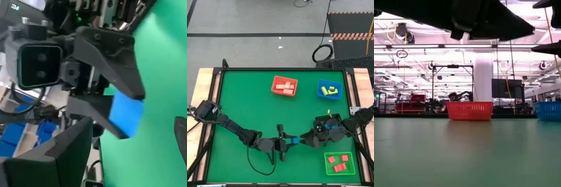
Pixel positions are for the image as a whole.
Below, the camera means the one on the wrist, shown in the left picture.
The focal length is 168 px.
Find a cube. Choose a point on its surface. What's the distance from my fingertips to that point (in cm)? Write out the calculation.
Where the fingertips would meet: pixel (132, 123), depth ≈ 10.9 cm
Cube: pixel (125, 115), depth ≈ 12.4 cm
Ahead = object depth - fingertip depth = 12.4 - 10.9 = 1.5 cm
Right of the fingertips ≈ -0.4 cm
Down from the fingertips ≈ -0.3 cm
Distance = √(ahead² + right² + down²) = √(1.5² + (-0.4)² + (-0.3)²) = 1.6 cm
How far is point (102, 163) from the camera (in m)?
0.370
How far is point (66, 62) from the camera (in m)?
0.163
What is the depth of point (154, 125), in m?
0.284
